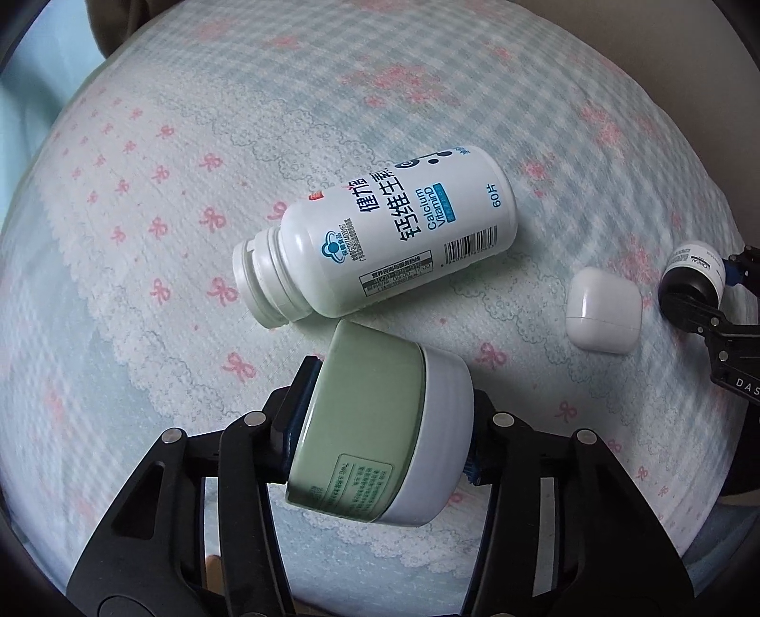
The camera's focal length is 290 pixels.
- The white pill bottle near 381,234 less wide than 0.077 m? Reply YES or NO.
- YES
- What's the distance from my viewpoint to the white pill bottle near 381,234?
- Estimated at 81 mm.
